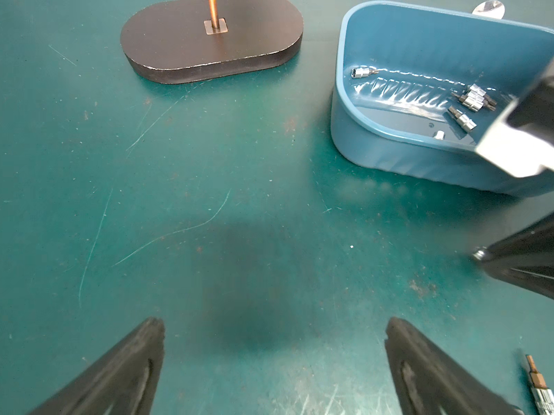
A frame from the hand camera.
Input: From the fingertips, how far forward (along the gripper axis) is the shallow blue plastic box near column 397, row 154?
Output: 12.4 cm.
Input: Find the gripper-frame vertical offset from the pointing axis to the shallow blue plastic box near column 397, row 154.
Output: 3.5 cm up.
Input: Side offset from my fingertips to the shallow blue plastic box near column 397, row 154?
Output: 9.9 cm to the right.
